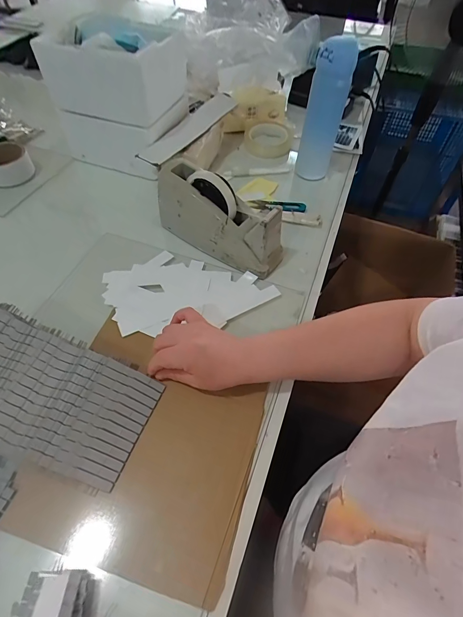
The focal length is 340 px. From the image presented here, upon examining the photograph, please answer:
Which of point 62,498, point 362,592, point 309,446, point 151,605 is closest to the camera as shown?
point 362,592

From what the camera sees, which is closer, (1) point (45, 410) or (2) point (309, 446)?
(1) point (45, 410)

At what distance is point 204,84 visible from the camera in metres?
0.83

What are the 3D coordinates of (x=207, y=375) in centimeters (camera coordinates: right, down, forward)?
(-2.7, 7.5, 38.0)

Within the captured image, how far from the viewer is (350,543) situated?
0.26 metres

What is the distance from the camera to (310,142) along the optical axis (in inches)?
28.55

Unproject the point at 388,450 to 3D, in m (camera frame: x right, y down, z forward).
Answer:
(0.125, 0.113, 0.271)

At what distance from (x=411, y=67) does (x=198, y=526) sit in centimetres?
182.9

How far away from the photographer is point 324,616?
23.9 centimetres

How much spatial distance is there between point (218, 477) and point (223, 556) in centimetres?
7.1

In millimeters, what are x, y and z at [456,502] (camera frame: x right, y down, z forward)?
(142, 122, 213)

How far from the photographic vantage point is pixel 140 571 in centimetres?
31.9

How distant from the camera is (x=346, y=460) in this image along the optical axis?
305 millimetres

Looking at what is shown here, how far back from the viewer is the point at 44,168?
27.27 inches

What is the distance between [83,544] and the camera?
1.070ft

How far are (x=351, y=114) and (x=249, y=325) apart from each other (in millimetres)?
688

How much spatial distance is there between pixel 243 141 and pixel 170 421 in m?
0.61

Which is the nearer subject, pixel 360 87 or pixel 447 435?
pixel 447 435

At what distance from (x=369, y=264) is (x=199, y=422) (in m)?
0.87

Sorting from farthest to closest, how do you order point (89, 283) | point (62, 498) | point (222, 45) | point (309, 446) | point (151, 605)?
1. point (222, 45)
2. point (309, 446)
3. point (89, 283)
4. point (62, 498)
5. point (151, 605)

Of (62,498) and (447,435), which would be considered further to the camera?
(62,498)

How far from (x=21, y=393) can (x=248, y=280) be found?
32.6cm

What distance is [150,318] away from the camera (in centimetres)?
47.7
